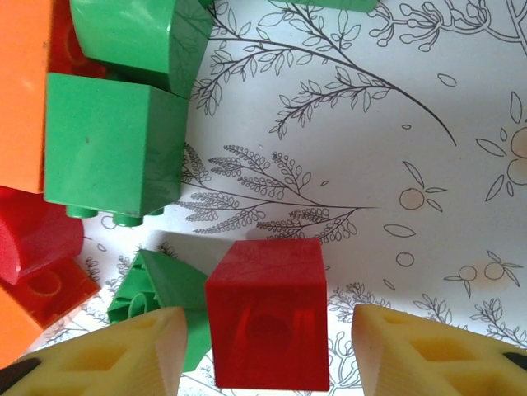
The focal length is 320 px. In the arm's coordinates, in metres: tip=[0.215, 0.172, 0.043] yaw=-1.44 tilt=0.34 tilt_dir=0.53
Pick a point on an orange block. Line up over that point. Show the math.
Orange block: pixel (39, 44)
Spot straight below the gripper: (269, 320)
Offset right in the picture: about -0.064 m
Offset up in the picture: about 0.079 m
Picture right, in the arm's axes = (cos(yaw), sin(yaw)) = (cos(-1.44), sin(-1.44)) = (0.130, -0.991)
Picture up, in the arm's axes = (-sin(yaw), cos(yaw)) = (0.991, 0.130)
Move = offset right * picture right + offset up * picture up = -0.064 * (0.130, -0.991) + 0.079 * (0.991, 0.130) = (0.070, 0.074) m
Goal = tip + move = (0.215, 0.172) + (0.070, 0.074) = (0.285, 0.246) m
Distance to move = sqrt(0.070^2 + 0.074^2) = 0.102 m
Lined up already (within 0.02 m)? 0.102 >= 0.02, so no
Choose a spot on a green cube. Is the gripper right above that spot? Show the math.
Green cube: pixel (116, 132)
Spot straight below the gripper: (269, 320)
Offset right in the picture: about -0.043 m
Offset up in the picture: about 0.055 m
Picture right, in the arm's axes = (cos(yaw), sin(yaw)) = (cos(-1.44), sin(-1.44)) = (0.130, -0.991)
Picture up, in the arm's axes = (-sin(yaw), cos(yaw)) = (0.991, 0.130)
Move = offset right * picture right + offset up * picture up = -0.043 * (0.130, -0.991) + 0.055 * (0.991, 0.130) = (0.049, 0.050) m
Goal = tip + move = (0.215, 0.172) + (0.049, 0.050) = (0.264, 0.222) m
Distance to move = sqrt(0.049^2 + 0.050^2) = 0.070 m
Lined up (within 0.02 m)? 0.070 >= 0.02, so no
